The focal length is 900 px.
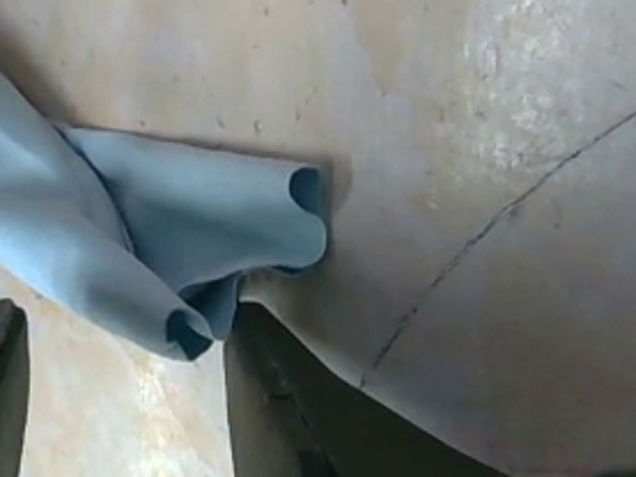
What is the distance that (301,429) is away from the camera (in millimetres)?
93

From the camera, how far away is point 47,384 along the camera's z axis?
0.222m

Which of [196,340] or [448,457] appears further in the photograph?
[196,340]

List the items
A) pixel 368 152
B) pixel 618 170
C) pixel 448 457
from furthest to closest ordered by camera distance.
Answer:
pixel 368 152
pixel 618 170
pixel 448 457

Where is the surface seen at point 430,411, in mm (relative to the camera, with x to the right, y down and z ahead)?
(16, 25, 136)

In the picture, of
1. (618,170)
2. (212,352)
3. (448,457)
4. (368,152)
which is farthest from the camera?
(212,352)

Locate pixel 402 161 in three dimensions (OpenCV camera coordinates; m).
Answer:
(0.011, -0.011, 0.130)

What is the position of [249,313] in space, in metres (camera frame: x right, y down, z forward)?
(-0.011, 0.011, 0.136)

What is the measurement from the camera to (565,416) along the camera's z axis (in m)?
0.121

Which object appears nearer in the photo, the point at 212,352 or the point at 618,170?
the point at 618,170

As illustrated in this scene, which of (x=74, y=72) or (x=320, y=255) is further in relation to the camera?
(x=74, y=72)

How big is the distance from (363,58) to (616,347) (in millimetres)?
50

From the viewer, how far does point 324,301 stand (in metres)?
0.146

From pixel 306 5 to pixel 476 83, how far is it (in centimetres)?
3.1

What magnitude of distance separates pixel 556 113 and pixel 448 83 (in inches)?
0.60

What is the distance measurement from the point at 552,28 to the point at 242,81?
0.179 ft

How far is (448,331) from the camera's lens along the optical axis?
13.0 cm

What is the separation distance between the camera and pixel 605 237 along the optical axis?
4.39 inches

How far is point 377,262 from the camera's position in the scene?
0.137 meters

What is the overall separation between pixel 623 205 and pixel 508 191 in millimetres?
14

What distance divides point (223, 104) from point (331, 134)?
2.5cm

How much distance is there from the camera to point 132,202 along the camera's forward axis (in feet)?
0.565

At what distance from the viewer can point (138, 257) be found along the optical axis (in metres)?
0.167
